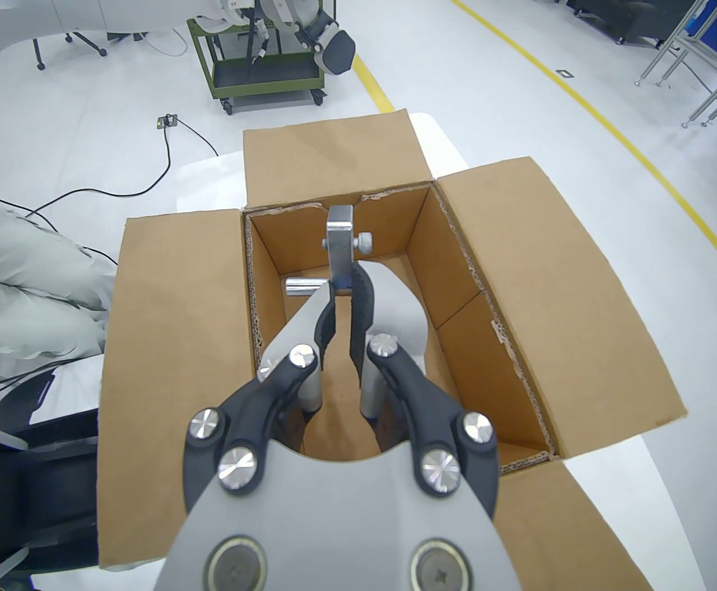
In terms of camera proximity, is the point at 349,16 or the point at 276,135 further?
the point at 349,16

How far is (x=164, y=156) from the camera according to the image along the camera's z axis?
1.34 meters

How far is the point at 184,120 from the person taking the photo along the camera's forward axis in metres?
1.48

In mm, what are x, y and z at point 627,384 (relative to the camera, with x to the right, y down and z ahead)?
(234, 84, 206)

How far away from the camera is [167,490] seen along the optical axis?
0.19 m

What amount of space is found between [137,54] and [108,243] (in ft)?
5.85

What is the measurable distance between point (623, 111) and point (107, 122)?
129.46 inches

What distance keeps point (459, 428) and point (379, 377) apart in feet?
0.09

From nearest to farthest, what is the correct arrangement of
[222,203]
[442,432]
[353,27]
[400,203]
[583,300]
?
[442,432] < [583,300] < [400,203] < [222,203] < [353,27]

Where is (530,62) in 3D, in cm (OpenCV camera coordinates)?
(131.3, -162.5, 179.8)

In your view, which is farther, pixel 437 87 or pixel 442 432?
pixel 437 87

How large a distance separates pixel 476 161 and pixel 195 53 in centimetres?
209.7

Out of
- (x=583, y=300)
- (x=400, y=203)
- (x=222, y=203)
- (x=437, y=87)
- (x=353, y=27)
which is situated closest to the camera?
(x=583, y=300)

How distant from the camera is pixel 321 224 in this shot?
1.136 feet

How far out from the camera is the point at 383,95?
160.0cm

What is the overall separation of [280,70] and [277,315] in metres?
1.74

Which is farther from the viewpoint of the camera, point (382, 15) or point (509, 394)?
point (382, 15)

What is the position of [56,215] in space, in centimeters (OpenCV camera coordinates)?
(-139.8, -33.2, 117.6)

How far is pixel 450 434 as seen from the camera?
6.4 centimetres

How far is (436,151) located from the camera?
0.54 meters

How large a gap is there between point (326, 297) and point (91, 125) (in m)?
2.24

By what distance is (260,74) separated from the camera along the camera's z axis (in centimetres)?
146.5

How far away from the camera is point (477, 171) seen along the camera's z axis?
314 mm
